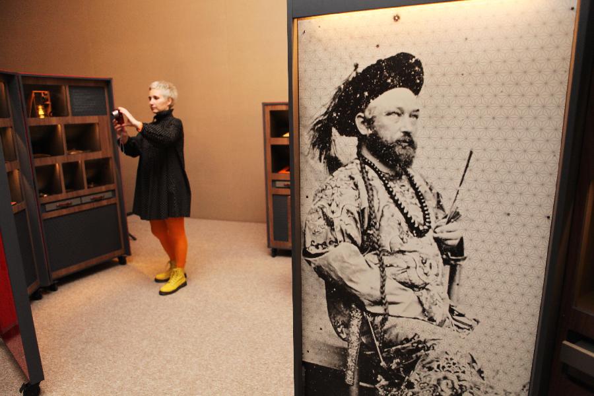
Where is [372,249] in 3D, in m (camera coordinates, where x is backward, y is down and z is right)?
(-1.20, 0.14, 0.21)

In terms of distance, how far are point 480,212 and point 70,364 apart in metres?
2.51

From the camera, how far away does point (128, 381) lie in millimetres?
2389

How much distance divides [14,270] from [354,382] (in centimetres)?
177

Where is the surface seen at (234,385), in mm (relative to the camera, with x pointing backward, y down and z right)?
(-2330, 1011, -337)

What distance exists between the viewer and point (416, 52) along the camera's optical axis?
1.05 metres

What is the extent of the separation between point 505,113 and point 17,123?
333cm

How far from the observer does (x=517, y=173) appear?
1016 millimetres

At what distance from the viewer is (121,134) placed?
3.17m

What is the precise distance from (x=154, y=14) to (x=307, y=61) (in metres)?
5.01

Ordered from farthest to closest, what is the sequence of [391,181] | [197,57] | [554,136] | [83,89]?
[197,57] → [83,89] → [391,181] → [554,136]

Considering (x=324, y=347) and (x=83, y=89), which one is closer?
(x=324, y=347)

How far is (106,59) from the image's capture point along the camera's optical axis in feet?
19.0

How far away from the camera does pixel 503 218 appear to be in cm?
105

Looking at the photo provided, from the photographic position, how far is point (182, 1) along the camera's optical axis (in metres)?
5.24

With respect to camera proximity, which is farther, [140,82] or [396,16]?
[140,82]

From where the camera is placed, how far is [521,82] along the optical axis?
97 centimetres

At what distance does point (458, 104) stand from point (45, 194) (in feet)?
11.4

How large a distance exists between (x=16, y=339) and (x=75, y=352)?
424 mm

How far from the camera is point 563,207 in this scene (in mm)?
950

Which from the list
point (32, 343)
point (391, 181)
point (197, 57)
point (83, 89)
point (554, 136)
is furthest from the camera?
point (197, 57)

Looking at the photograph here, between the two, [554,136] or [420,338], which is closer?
[554,136]

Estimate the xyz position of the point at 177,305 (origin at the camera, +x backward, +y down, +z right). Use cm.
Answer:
(-328, 81, -91)
